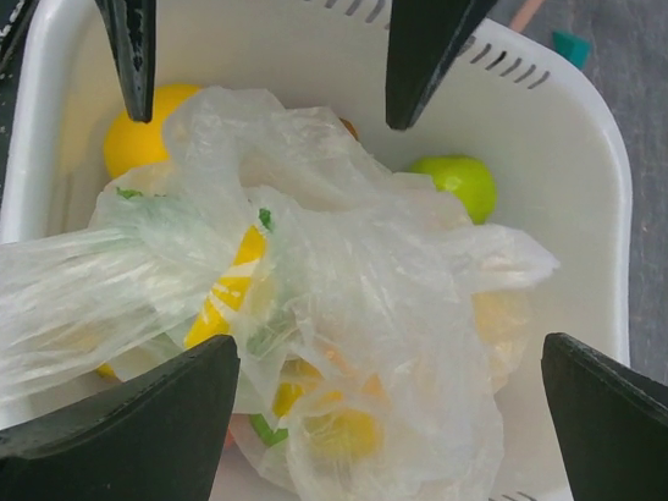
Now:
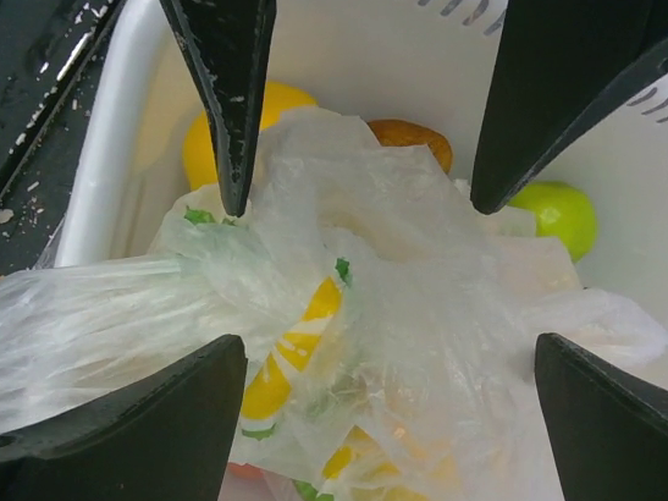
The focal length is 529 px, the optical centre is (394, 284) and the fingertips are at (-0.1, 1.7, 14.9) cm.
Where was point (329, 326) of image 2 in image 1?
[257, 268]
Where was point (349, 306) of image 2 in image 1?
[274, 248]
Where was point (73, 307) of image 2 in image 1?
[31, 279]
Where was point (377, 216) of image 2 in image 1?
[293, 172]
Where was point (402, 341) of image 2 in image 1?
[324, 274]
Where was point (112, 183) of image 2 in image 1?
[42, 171]
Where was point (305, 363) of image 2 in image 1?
[240, 303]
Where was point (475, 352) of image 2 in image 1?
[390, 277]
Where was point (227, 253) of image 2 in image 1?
[161, 219]
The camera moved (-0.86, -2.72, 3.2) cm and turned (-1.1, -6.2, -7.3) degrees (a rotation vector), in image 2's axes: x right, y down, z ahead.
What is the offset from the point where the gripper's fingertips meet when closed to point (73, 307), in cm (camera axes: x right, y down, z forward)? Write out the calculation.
Same point in image 1: (31, 279)
Lens distortion: small
With the camera's turn undone = (31, 279) rotated by (1.1, 6.2, 7.3) degrees = (113, 230)
Disparity in y = 230 − 307 = -77 px
Pixels from centre = 230 − 284 = -54 px
Depth = (focal length × move down − pixels from centre × move ahead) ÷ disparity = (529 × (-2.72) − (-54) × 3.2) ÷ (-77) = (-1438.88 − (-172.8)) ÷ (-77) = -1266.08 ÷ (-77) = 16.4 cm
Right of the camera = (x − centre x) × depth ÷ focal length = (73 − 394) × 16.4 ÷ 529 = -10.0 cm
Down from the camera = (y − centre y) × depth ÷ focal length = (307 − 284) × 16.4 ÷ 529 = 0.7 cm
From the fingertips = (right, down, depth) − fingertips = (-10.0, 0.7, 16.4) − (-0.1, 1.7, 14.9) = (-9.9, -1.0, 1.5) cm
If I closed now, would that point be between the fingertips? no
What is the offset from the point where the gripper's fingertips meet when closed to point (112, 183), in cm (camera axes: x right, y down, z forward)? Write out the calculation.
Same point in image 1: (42, 171)
Lens distortion: small
With the camera's turn undone = (42, 171) rotated by (1.1, 6.2, 7.3) degrees = (134, 130)
Disparity in y = 130 − 183 = -53 px
Pixels from centre = 130 − 284 = -154 px
Depth = (focal length × move down − pixels from centre × move ahead) ÷ disparity = (529 × (-2.72) − (-154) × 3.2) ÷ (-53) = (-1438.88 − (-492.8)) ÷ (-53) = -946.08 ÷ (-53) = 17.9 cm
Right of the camera = (x − centre x) × depth ÷ focal length = (112 − 394) × 17.9 ÷ 529 = -9.5 cm
Down from the camera = (y − centre y) × depth ÷ focal length = (183 − 284) × 17.9 ÷ 529 = -3.4 cm
From the fingertips = (right, down, depth) − fingertips = (-9.5, -3.4, 17.9) − (-0.1, 1.7, 14.9) = (-9.4, -5.1, 3.0) cm
If I closed now, would that point be between the fingertips? no
